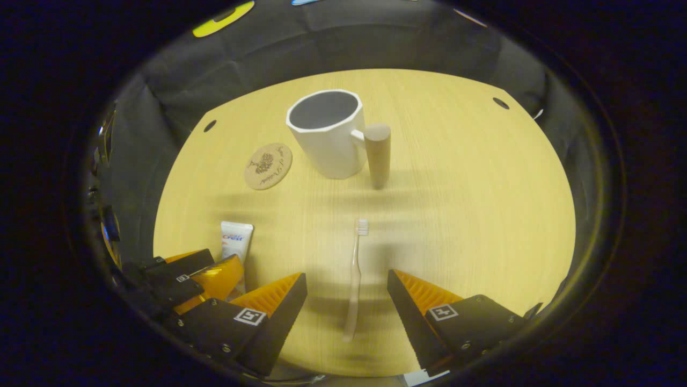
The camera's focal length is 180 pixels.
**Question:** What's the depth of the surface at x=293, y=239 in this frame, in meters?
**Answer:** 0.21

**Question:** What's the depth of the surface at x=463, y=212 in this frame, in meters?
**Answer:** 0.18

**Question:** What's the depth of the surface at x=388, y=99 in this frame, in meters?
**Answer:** 0.29

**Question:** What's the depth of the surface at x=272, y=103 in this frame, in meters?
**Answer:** 0.35

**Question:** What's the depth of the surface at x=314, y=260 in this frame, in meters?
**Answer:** 0.19

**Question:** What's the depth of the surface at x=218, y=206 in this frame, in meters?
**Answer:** 0.25

